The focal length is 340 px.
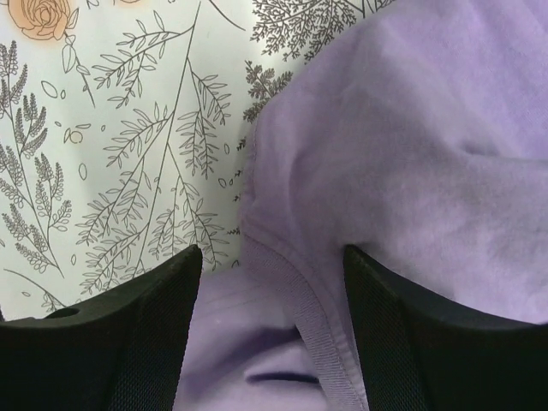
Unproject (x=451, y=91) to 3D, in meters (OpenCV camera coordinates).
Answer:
(0.067, -0.045, 0.126)

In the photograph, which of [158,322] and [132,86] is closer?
[158,322]

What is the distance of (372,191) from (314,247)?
1.51 inches

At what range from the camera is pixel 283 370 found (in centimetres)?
17.6

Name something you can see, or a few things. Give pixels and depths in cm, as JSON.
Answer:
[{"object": "lavender cloth", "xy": [411, 128], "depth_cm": 11.7}]

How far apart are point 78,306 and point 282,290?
0.10 metres

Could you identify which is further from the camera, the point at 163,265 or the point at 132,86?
the point at 132,86

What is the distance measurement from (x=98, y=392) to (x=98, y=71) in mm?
140

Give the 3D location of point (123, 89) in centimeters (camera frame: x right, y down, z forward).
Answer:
(-7.0, -5.6, 15.5)

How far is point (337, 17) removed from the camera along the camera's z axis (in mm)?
151

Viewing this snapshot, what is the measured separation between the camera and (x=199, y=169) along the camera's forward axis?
0.542 feet

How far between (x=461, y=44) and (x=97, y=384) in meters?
0.15

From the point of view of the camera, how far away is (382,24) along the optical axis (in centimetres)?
12.3

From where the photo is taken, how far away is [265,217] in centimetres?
15.6

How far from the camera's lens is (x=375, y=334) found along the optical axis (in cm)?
10.2

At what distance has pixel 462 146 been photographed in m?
0.12

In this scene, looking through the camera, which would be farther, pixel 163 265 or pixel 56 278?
pixel 56 278

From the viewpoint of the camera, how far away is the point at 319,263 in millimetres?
152
